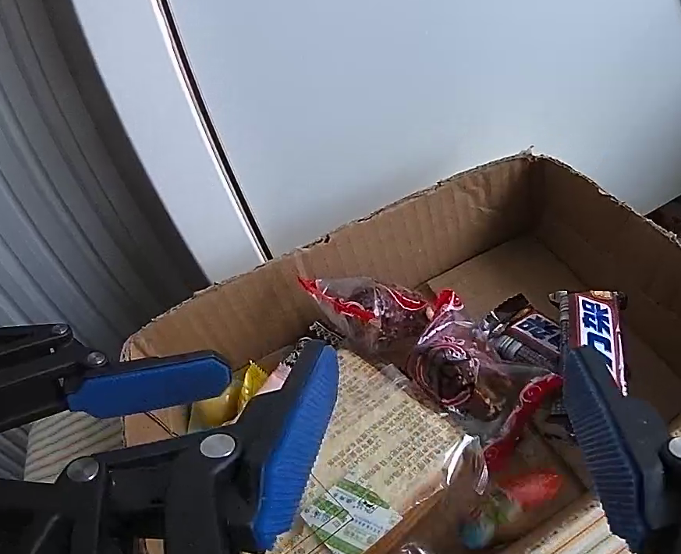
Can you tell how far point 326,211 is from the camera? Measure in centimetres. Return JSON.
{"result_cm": 30.4}
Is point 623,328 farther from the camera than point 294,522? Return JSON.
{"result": true}
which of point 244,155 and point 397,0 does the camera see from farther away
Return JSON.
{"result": "point 244,155"}
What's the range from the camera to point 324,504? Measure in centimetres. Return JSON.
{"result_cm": 17.6}
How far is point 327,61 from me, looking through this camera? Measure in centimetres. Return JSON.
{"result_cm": 23.9}
